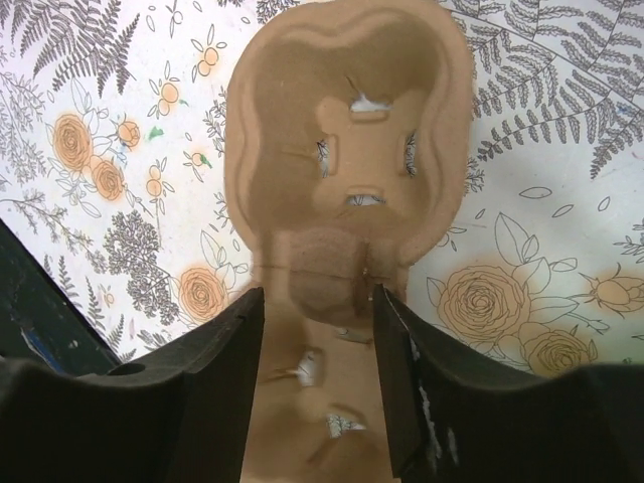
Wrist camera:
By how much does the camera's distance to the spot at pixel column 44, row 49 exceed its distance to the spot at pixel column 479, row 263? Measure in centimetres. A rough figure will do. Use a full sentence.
Subtracting the depth of the spot at pixel column 479, row 263 from that of the spot at pixel column 44, row 49 gives 8 cm.

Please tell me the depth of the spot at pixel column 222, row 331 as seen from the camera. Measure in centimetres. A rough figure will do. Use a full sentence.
The camera is separated from the spot at pixel column 222, row 331 by 10 cm.

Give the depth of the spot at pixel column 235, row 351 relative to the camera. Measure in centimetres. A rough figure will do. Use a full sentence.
The spot at pixel column 235, row 351 is at a depth of 10 cm.

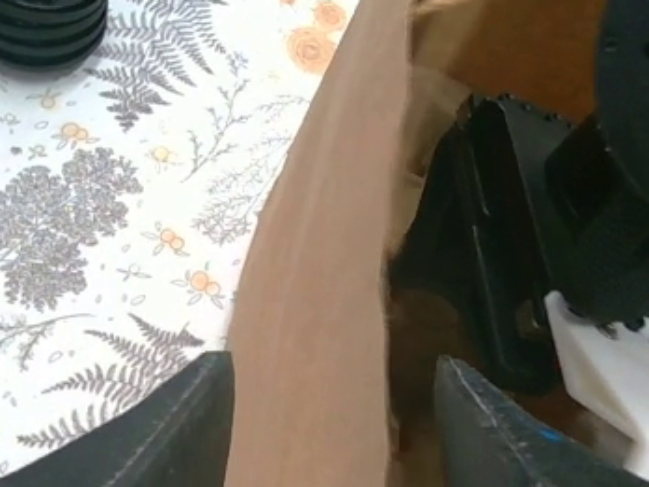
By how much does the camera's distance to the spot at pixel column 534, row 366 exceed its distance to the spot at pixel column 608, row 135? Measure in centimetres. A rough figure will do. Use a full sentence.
Subtracting the depth of the spot at pixel column 608, row 135 from that of the spot at pixel column 534, row 366 gives 7 cm.

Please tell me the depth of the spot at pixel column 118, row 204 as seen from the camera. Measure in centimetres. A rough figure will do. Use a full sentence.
The camera is separated from the spot at pixel column 118, row 204 by 48 cm.

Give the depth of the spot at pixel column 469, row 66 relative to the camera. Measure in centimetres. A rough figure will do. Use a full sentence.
The spot at pixel column 469, row 66 is at a depth of 30 cm.

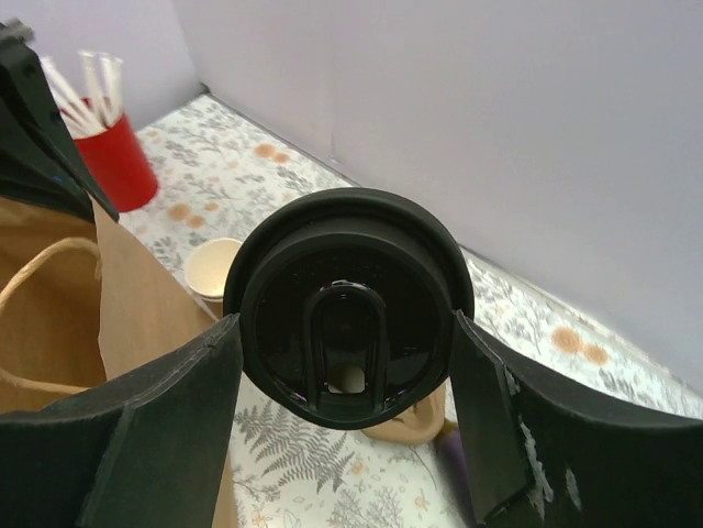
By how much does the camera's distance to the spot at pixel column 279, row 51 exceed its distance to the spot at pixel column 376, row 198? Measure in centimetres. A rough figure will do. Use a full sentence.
Subtracting the depth of the spot at pixel column 376, row 198 from that of the spot at pixel column 279, row 51 gives 58 cm.

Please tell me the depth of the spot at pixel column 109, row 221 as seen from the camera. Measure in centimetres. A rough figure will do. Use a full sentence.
The camera is separated from the spot at pixel column 109, row 221 by 30 cm.

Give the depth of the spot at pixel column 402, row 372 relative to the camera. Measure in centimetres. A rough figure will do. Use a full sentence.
The spot at pixel column 402, row 372 is at a depth of 15 cm.

